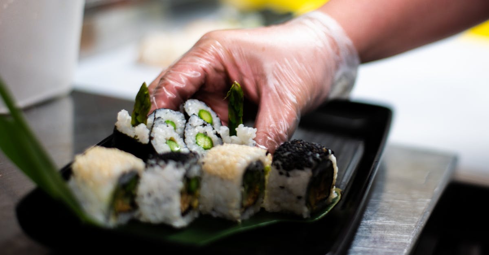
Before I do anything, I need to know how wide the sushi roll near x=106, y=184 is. 4.1 cm
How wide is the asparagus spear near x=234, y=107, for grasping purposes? 1.0 cm
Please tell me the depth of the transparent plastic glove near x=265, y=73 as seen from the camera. 54.0 cm
